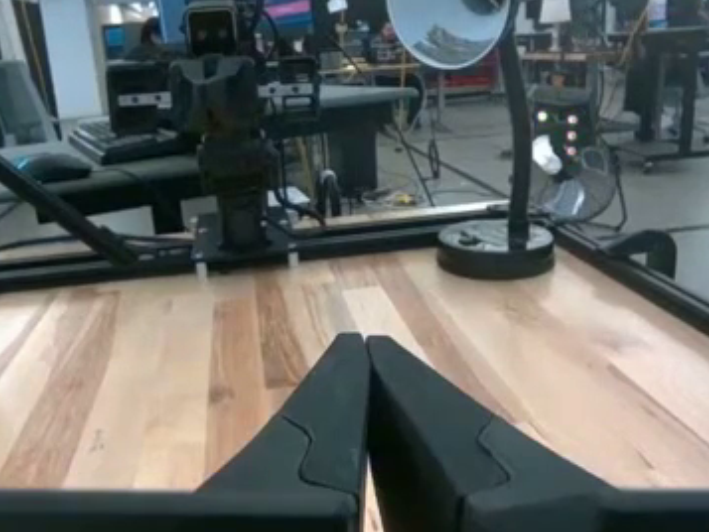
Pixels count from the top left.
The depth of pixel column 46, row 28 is 4339mm.
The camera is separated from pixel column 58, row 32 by 4351mm.
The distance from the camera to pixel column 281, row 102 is 587mm.
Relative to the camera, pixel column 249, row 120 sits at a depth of 548mm.
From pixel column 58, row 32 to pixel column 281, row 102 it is 4534mm.
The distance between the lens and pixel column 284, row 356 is 540mm.
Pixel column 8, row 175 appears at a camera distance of 677mm.
